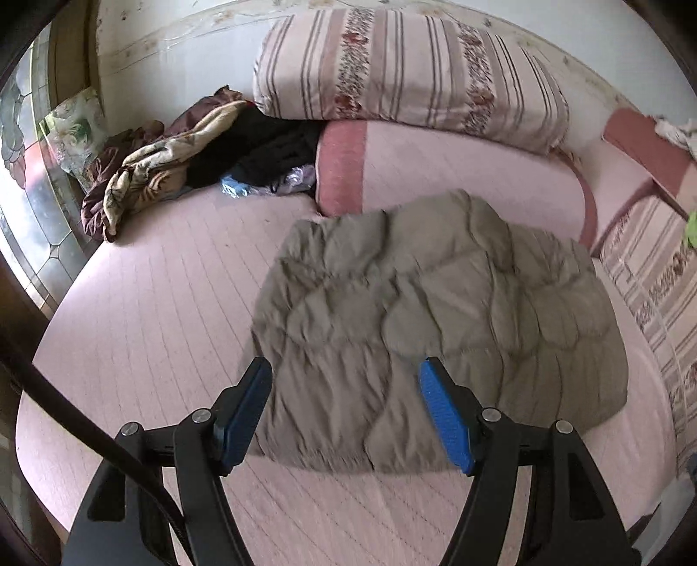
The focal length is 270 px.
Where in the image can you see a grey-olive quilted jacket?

[435, 321]

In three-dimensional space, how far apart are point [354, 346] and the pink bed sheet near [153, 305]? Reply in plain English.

The direct distance between point [354, 346] and the pink bed sheet near [153, 305] works out to 34.9 centimeters.

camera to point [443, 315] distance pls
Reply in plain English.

Point [443, 315] has a depth from the camera of 21.6 centimeters.

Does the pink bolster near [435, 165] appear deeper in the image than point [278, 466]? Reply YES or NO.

YES.

